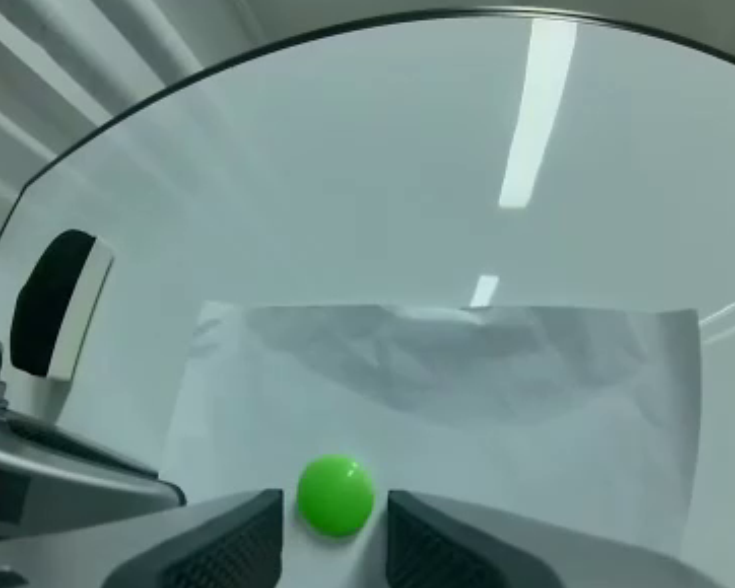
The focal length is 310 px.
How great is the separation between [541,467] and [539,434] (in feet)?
0.039

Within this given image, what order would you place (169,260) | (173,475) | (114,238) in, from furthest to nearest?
(114,238) > (169,260) > (173,475)

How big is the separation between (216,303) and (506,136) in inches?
7.29

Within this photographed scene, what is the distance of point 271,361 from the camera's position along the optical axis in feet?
0.432

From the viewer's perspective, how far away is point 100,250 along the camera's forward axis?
18.0 centimetres

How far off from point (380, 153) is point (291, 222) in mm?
66

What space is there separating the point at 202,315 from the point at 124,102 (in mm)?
833

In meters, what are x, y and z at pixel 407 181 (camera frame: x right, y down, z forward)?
(0.021, -0.059, 0.161)

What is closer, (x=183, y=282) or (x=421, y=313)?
(x=421, y=313)

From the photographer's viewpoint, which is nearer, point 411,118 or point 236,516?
point 236,516

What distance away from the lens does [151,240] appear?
0.191 meters

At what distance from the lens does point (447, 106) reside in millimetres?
182

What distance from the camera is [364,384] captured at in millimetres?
119

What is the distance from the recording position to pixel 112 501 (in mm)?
74

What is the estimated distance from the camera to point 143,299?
168 millimetres

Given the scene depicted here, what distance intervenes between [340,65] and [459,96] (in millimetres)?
114

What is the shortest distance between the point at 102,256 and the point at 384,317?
0.705ft

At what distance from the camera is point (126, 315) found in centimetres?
16.6

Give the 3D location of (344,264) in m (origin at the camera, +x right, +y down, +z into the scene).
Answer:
(-0.011, -0.014, 0.146)

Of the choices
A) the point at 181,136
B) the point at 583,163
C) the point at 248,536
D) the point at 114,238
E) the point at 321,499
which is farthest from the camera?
the point at 181,136

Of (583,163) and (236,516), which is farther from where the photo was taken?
(583,163)

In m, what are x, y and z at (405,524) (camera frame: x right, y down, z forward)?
(0.015, 0.076, 0.086)

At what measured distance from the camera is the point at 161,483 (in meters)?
0.098
